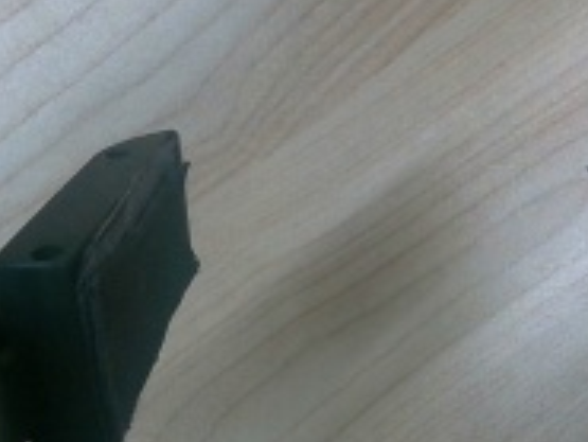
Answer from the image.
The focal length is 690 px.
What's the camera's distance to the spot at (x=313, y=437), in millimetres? 149 millimetres
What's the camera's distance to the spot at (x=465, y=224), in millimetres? 148 millimetres
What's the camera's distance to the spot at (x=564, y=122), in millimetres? 147 millimetres
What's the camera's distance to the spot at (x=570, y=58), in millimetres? 147 millimetres
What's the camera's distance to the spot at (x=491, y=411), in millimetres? 147 millimetres
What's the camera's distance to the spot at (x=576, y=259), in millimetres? 147 millimetres
